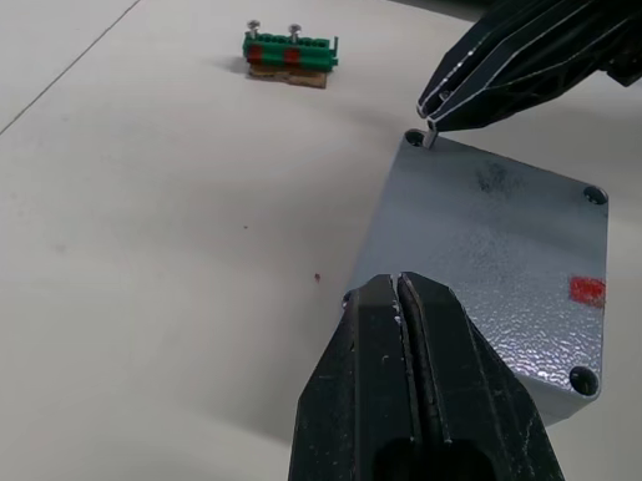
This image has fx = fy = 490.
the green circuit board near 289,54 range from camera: 25.3 centimeters.
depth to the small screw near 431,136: 15.7 centimeters.
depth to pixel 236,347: 17.4 centimeters.
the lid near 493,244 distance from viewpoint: 13.9 centimeters.
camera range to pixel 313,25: 29.0 centimeters.
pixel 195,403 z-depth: 16.2 centimeters.
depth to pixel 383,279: 9.5 centimeters.
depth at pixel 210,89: 25.5 centimeters.
